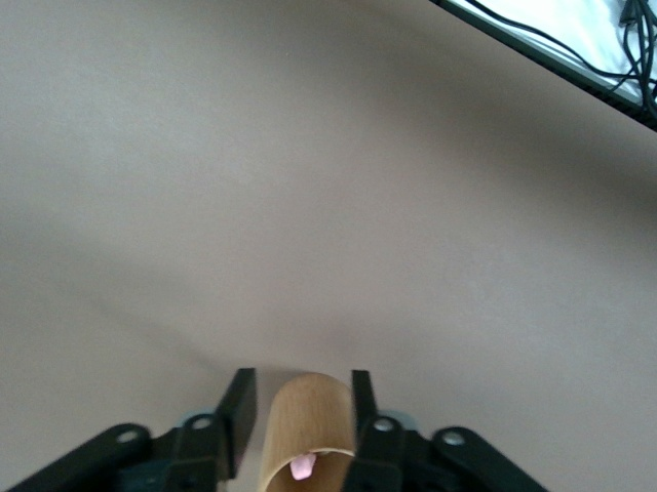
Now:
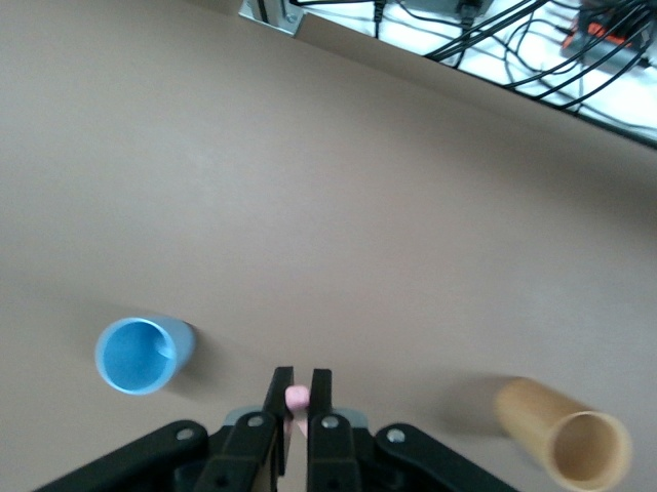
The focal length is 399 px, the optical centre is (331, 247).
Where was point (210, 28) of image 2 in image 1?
out of view
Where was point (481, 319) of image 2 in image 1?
[259, 288]
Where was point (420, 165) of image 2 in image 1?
[182, 48]
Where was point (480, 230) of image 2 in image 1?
[268, 156]
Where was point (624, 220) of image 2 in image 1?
[482, 161]
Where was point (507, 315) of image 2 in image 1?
[297, 284]
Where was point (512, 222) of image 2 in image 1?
[318, 150]
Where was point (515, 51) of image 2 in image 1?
out of view
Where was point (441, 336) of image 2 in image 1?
[197, 309]
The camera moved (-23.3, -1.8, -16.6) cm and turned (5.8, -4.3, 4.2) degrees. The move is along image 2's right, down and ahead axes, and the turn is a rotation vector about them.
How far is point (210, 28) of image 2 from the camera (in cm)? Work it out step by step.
In image 1: out of view, so can't triangulate
Depth ≈ 53.8 cm
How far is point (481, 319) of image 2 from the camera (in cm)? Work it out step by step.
In image 1: (259, 288)
Lens distortion: small
With the camera's turn undone = (259, 288) rotated by (-5.8, 4.3, -4.2) degrees = (293, 333)
Disparity in x = 293 − 481 = -188 px
Pixels from centre = 293 − 331 = -38 px
Depth = (focal length × move right − pixels from centre × move ahead) / disparity = (399 × (-23.3) − (-38) × (-16.6)) / (-188) = (-9296.7 − 630.8) / (-188) = -9927.5 / (-188) = 52.8 cm
